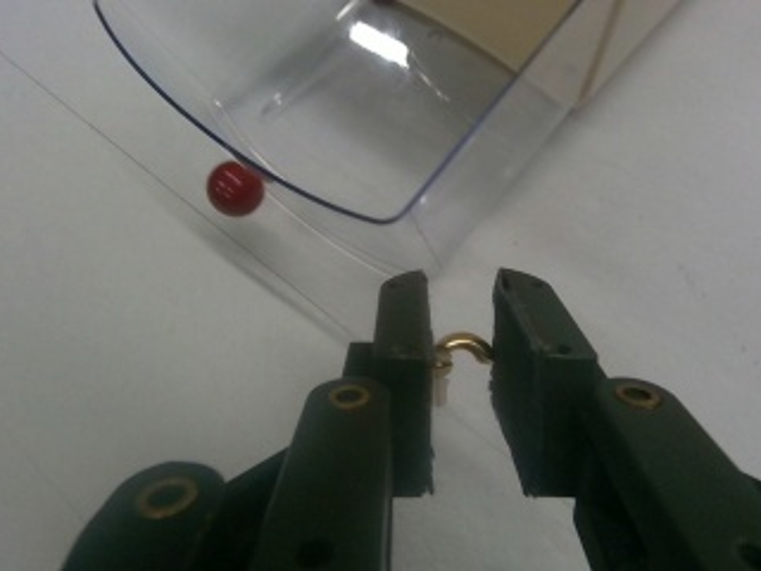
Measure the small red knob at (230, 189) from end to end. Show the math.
Real size: about 1.6 cm
Opposite edges: (208, 189), (262, 189)
Size in the image = 262 - 208 = 54 px
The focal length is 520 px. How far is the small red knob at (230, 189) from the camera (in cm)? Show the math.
Distance from the camera = focal length * real size / size in the image = 520 * 1.6 / 54 = 15.4 cm
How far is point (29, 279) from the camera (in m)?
0.182
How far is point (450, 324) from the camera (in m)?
0.170
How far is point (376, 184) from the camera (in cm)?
19.2
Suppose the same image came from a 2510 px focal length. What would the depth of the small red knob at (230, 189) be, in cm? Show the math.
Distance from the camera = focal length * real size / size in the image = 2510 * 1.6 / 54 = 74.4 cm
